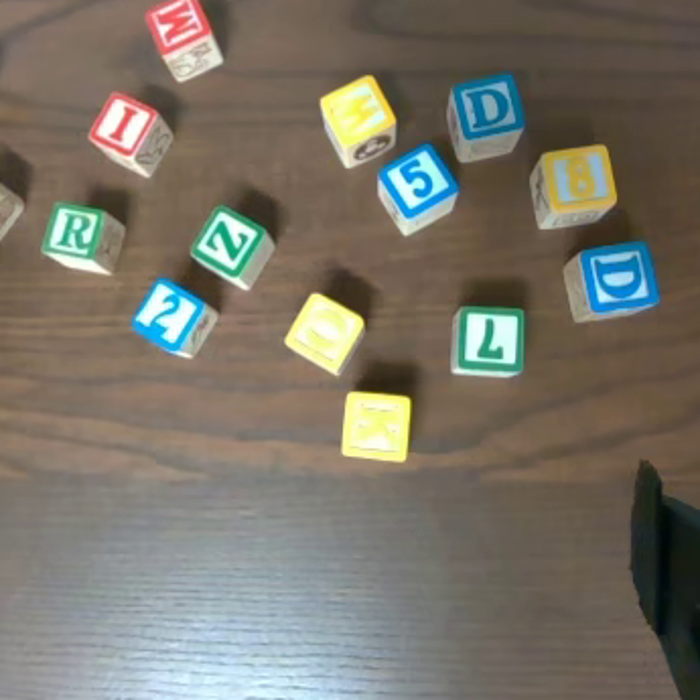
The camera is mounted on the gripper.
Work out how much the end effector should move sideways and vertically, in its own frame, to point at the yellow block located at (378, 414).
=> In gripper coordinates, pointing the fingers straight at the yellow block located at (378, 414) calls for a shift of 45 mm right and 94 mm down.
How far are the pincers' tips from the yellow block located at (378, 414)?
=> The distance separating the yellow block located at (378, 414) from the fingertips is 222 mm.
